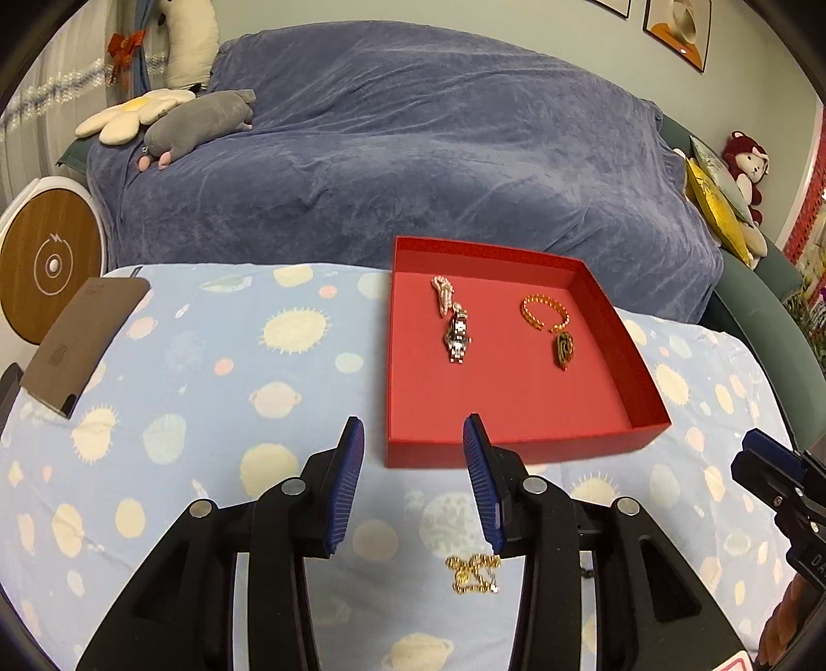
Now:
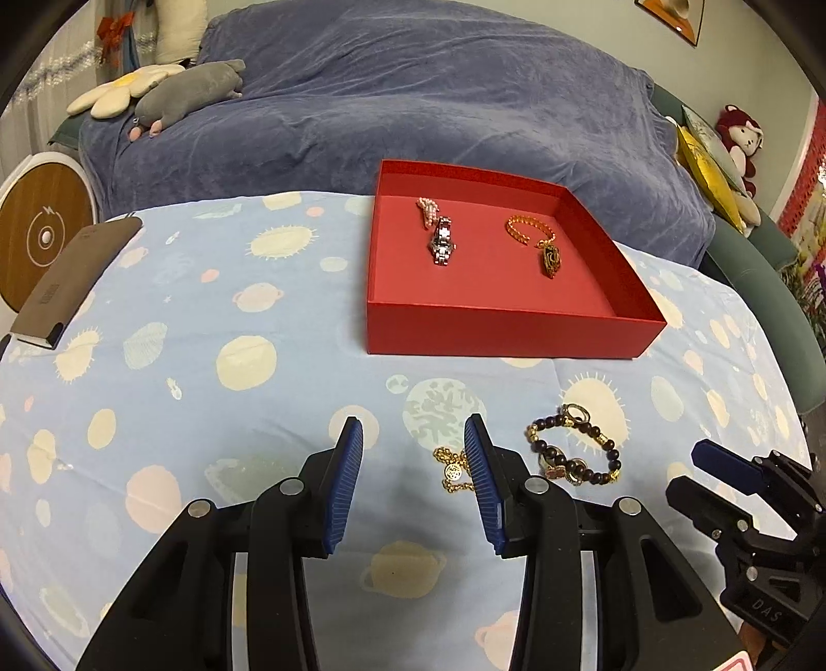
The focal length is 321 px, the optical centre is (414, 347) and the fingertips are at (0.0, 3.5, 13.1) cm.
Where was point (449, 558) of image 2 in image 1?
[457, 645]
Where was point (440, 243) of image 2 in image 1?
[455, 339]
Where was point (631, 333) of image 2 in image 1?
[637, 435]
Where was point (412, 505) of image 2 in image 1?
[426, 604]
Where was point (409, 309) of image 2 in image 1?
[428, 445]
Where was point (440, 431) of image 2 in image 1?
[452, 543]
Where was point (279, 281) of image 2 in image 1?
[295, 381]
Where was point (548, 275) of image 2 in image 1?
[561, 366]
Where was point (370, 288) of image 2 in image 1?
[388, 407]
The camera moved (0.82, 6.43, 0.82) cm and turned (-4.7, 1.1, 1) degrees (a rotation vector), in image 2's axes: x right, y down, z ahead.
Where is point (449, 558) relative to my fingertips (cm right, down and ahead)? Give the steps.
Same point in image 1: (457, 645)
Lens distortion: too large to triangulate
Depth by eye ≈ 14.1 cm
Right of the camera ≈ 1.8 cm
Down from the camera ≈ 11.1 cm
Offset = (right, down, depth) - fingertips = (1.8, 11.1, 14.1) - (0.0, 3.5, 13.1) = (1.8, 7.6, 1.0) cm
Would closing now pinch that exact spot? no
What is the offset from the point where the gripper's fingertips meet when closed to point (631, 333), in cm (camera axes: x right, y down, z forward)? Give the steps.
Same point in image 1: (637, 435)
Lens distortion: too large to triangulate
Depth by eye ≈ 21.1 cm
Right of the camera ≈ 17.0 cm
Down from the camera ≈ -1.1 cm
Offset = (right, down, depth) - fingertips = (17.0, -1.1, 21.1) - (0.0, 3.5, 13.1) = (17.0, -4.6, 8.0) cm
Would closing now pinch that exact spot? no
